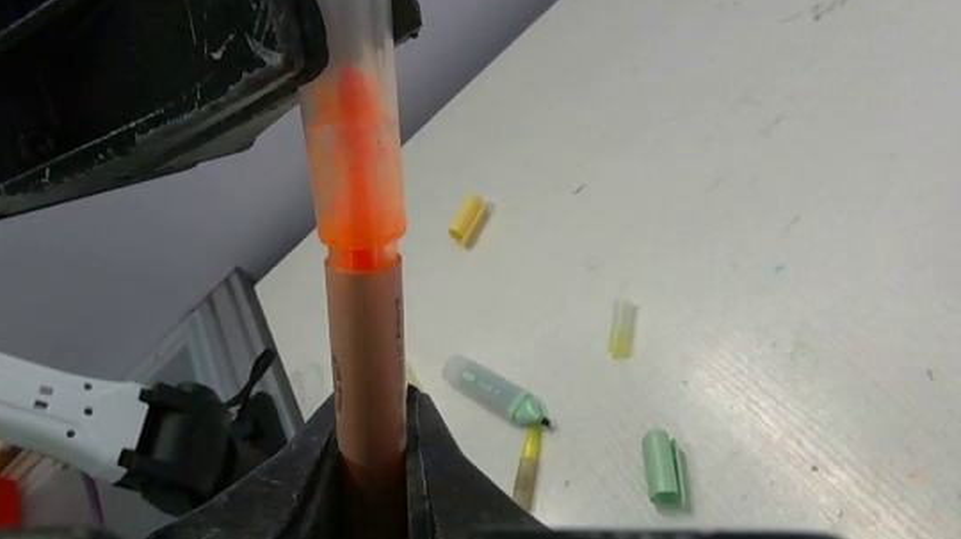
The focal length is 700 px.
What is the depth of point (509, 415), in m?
0.496
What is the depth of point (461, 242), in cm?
61.5
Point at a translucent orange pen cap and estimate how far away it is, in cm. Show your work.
Pixel: (349, 109)
Opposite edges: (302, 102), (395, 90)
Span in the image = √((395 - 302)² + (102 - 90)²) = 94 px
Actual span ≈ 1.2 cm
Distance = focal length × actual span / span in the image = 700 × 1.2 / 94 = 8.9 cm
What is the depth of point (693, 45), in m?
0.566
